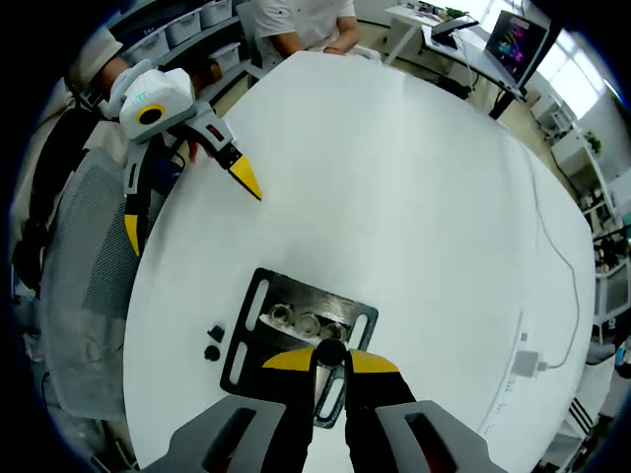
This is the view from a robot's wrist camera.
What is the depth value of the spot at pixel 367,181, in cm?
24.6
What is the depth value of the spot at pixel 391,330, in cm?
20.7
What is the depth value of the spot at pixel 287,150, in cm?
25.3
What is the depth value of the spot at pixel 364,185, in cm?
24.5
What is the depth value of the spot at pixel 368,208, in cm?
23.8
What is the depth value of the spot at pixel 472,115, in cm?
30.9
